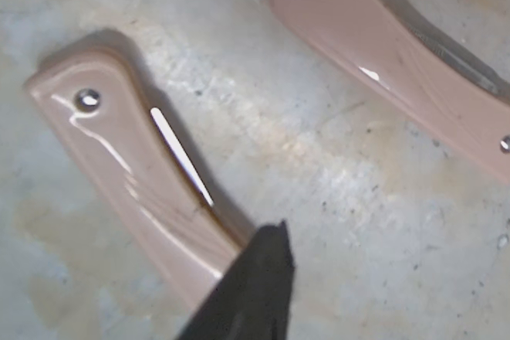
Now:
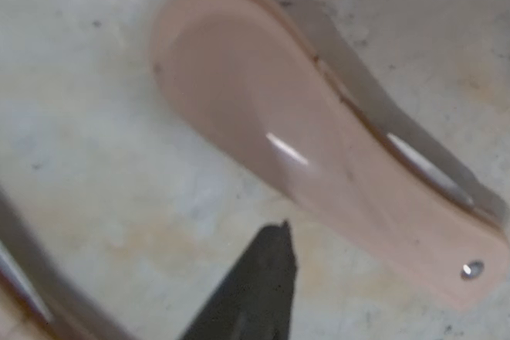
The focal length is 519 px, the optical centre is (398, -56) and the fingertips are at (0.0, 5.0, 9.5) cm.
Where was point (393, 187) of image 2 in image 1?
[433, 73]
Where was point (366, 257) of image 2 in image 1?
[429, 150]
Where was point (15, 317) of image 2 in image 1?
[195, 203]
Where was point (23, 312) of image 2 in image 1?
[199, 201]
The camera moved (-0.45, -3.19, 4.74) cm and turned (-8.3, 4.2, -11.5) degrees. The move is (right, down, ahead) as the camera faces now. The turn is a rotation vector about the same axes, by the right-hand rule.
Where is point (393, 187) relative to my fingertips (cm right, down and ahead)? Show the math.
In image 1: (433, 73)
Lens distortion: small
Without the rotation = (433, 73) rotated by (8.3, -4.2, 11.5) degrees = (376, -4)
Disparity in y = -4 - 187 = -191 px
Pixels from centre = -4 - (-56) = 52 px
Depth = (focal length * move down - pixels from centre * move ahead) / disparity = (519 * (-3.19) - 52 * 4.74) / (-191) = (-1655.61 - 246.48) / (-191) = -1902.09 / (-191) = 10.0 cm
Right of the camera: about -0.1 cm
Down from the camera: about 4.4 cm
From the fingertips = (right, down, depth) - fingertips = (-0.1, 4.4, 10.0) - (0.0, 5.0, 9.5) = (-0.1, -0.6, 0.5) cm
Is that point where the fingertips would close? maybe
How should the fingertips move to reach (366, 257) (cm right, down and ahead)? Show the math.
In image 1: (429, 150)
Lens distortion: small
Without the rotation = (429, 150) rotated by (8.3, -4.2, 11.5) degrees = (358, 66)
Disparity in y = 66 - 257 = -191 px
Pixels from centre = 66 - (-56) = 122 px
Depth = (focal length * move down - pixels from centre * move ahead) / disparity = (519 * (-3.19) - 122 * 4.74) / (-191) = (-1655.61 - 578.28) / (-191) = -2233.89 / (-191) = 11.7 cm
Right of the camera: about -0.7 cm
Down from the camera: about 6.6 cm
From the fingertips = (right, down, depth) - fingertips = (-0.7, 6.6, 11.7) - (0.0, 5.0, 9.5) = (-0.7, 1.6, 2.2) cm
Is that point where the fingertips would close? no
